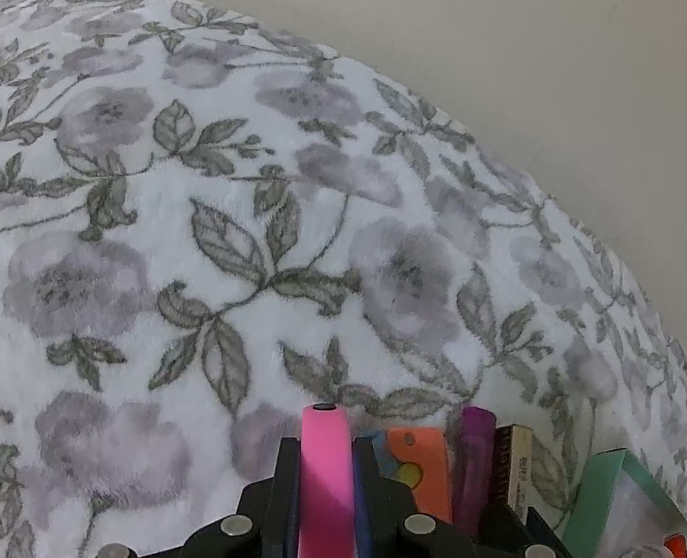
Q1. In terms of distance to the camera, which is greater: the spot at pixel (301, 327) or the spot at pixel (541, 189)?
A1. The spot at pixel (541, 189)

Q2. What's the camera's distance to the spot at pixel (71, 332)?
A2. 140 mm

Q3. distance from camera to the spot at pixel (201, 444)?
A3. 139 mm

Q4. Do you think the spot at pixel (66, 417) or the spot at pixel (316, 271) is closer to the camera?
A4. The spot at pixel (66, 417)

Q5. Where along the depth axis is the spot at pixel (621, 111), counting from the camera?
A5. 262 mm

